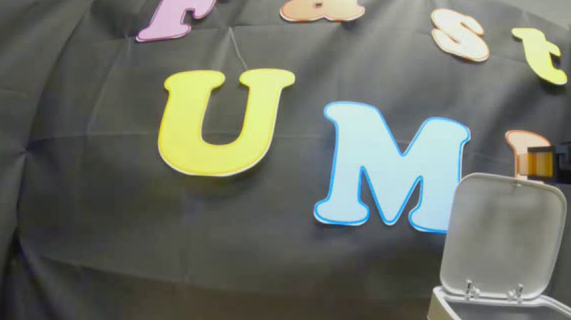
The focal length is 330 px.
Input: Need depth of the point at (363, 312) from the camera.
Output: 62.6 cm
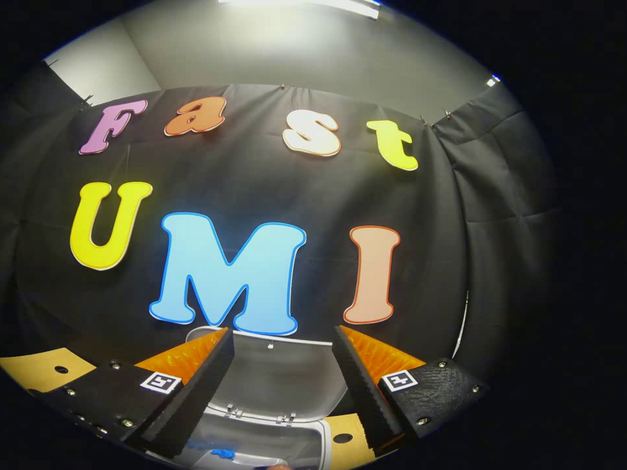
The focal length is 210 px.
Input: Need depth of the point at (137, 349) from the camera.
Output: 30.9 cm
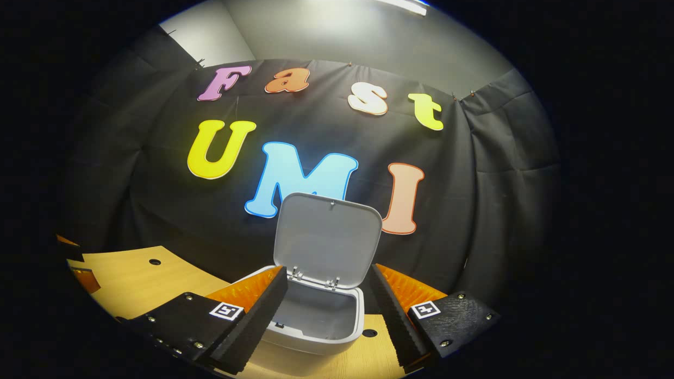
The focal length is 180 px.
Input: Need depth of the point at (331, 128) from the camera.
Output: 64.4 cm
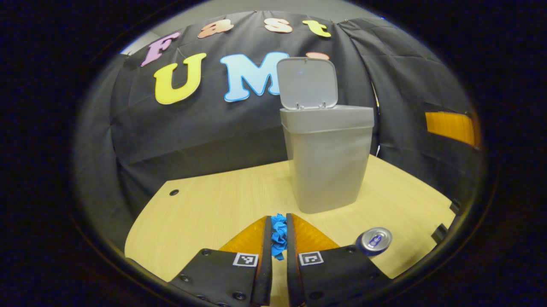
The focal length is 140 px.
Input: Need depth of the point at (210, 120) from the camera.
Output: 60.4 cm
